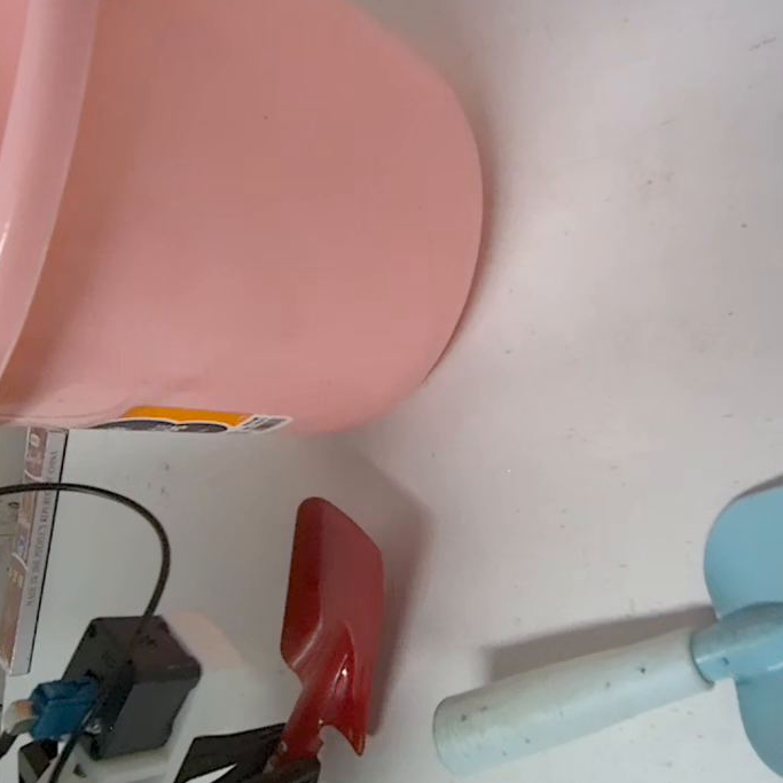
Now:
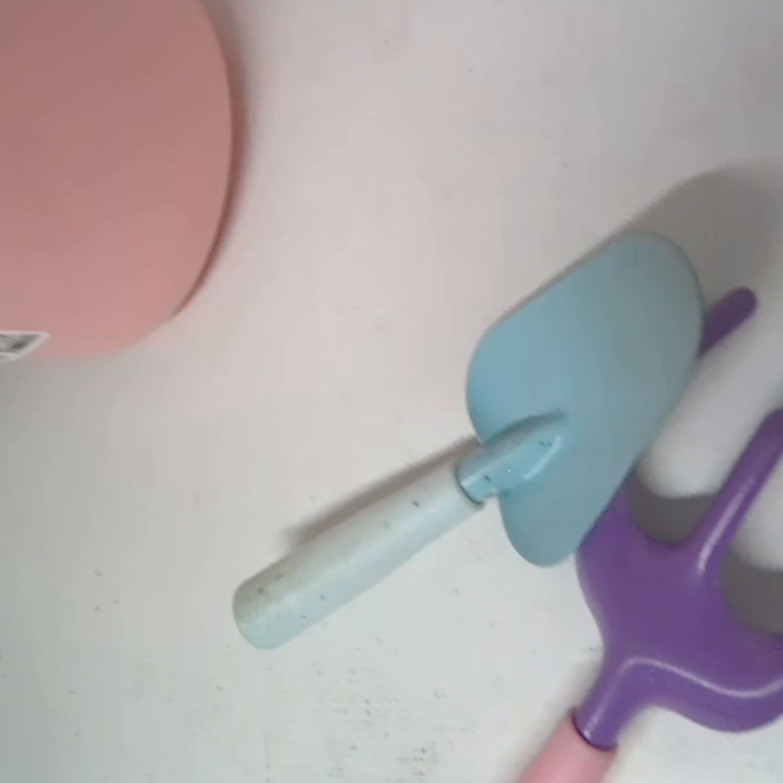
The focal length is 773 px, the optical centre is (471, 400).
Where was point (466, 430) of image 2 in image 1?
[699, 596]
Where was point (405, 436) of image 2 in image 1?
[627, 585]
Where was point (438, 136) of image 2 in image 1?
[699, 287]
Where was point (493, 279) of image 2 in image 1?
[748, 445]
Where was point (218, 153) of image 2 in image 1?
[463, 267]
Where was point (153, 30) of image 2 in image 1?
[424, 154]
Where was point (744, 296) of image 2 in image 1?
out of view
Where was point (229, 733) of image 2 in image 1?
out of view
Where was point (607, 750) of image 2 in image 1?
out of view
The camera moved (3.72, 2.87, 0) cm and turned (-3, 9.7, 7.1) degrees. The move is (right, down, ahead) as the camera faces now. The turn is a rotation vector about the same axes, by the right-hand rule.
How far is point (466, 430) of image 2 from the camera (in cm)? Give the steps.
Same point in image 1: (699, 596)
Lens distortion: small, but non-square pixels can throw off triangulation
Depth ≈ 25.6 cm
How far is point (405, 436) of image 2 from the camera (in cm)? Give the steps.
Same point in image 1: (627, 585)
Lens distortion: small, but non-square pixels can throw off triangulation
Depth ≈ 27.1 cm
